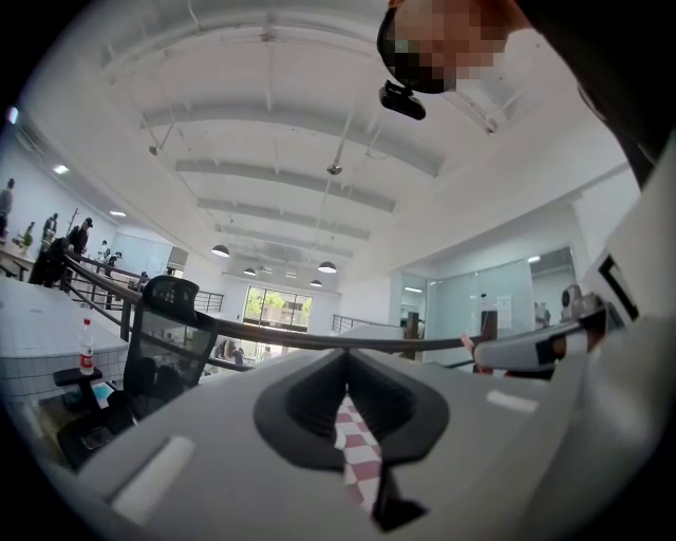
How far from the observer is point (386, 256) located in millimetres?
3836

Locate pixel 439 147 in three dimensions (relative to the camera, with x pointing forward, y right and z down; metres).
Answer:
(1.840, 1.498, -1.869)

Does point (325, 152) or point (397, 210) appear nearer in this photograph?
point (325, 152)

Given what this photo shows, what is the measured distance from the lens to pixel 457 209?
191.3 cm

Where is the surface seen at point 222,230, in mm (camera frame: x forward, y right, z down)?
(4604, -4040, -1330)

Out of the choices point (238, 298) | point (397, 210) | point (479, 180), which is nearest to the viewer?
point (479, 180)

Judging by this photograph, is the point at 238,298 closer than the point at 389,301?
No

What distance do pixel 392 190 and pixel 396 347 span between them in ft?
10.368

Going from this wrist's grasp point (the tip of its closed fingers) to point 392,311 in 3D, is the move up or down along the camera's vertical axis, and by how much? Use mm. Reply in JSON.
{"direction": "down", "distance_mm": 918}

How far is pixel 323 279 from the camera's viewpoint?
6275 mm

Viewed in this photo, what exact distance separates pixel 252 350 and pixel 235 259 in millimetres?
3834

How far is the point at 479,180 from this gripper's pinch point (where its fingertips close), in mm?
2632

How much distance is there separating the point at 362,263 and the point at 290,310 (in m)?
3.117

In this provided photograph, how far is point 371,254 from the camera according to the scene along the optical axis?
15.331 ft

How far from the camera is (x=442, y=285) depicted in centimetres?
400.5

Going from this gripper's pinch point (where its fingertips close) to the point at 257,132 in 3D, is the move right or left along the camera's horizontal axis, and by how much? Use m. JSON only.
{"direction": "left", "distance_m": 1.376}

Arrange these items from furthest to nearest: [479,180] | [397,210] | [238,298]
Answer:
[238,298]
[397,210]
[479,180]

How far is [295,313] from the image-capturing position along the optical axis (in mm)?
5676

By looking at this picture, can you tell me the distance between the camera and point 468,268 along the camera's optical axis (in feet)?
10.281

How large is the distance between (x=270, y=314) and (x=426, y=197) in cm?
585.0

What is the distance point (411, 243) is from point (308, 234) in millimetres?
3273

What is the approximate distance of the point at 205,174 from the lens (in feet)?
8.980

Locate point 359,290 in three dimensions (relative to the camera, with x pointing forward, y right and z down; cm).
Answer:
(515.6, 59.7, 65.8)

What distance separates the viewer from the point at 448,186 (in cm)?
209.3

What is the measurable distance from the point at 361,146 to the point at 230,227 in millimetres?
4956

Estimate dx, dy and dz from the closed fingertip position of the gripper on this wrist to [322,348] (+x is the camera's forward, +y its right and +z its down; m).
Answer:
(0.679, -0.107, 0.360)

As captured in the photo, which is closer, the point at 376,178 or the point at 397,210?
the point at 376,178
